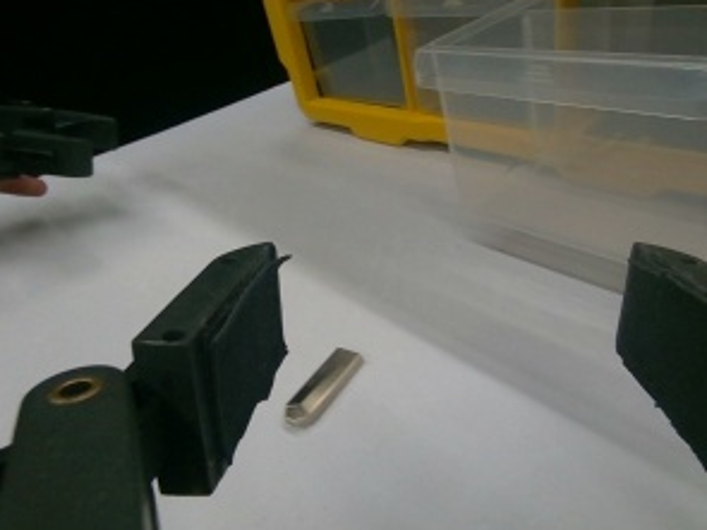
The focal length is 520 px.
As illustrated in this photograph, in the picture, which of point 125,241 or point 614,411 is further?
point 125,241

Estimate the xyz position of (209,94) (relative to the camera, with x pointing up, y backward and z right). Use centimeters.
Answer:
(27.7, -87.3, -23.0)

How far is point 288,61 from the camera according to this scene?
0.452 meters

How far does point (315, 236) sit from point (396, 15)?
0.152 metres

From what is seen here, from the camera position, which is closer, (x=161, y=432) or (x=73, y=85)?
(x=161, y=432)

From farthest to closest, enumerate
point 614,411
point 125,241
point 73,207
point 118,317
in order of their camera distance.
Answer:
point 73,207, point 125,241, point 118,317, point 614,411

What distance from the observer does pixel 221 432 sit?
77 mm

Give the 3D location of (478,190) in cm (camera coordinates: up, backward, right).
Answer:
(3.4, -23.1, 5.7)

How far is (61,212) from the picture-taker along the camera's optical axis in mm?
423

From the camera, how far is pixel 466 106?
206 millimetres

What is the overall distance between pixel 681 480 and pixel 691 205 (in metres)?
0.085

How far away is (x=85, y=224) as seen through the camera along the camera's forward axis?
39.2 cm

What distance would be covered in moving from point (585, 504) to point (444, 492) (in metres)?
0.041

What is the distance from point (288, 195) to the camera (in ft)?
1.189

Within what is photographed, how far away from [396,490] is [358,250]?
0.144m

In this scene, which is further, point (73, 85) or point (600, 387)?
point (73, 85)

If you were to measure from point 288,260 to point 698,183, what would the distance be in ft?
0.656

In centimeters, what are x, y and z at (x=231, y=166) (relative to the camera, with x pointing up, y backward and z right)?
(7.9, -43.3, -9.7)

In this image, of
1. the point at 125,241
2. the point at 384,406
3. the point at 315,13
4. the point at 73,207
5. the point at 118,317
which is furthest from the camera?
the point at 73,207

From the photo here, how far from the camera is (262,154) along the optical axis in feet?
1.443

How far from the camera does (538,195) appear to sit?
205mm

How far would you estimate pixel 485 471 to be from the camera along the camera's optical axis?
0.159 metres

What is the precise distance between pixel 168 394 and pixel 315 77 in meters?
0.425
